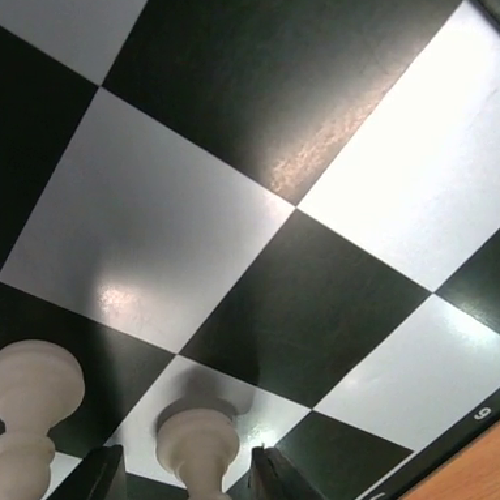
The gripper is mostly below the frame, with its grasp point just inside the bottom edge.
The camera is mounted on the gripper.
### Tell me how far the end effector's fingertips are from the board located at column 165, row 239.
Distance is 4.8 cm.

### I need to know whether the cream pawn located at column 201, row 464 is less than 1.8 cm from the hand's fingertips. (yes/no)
Yes.

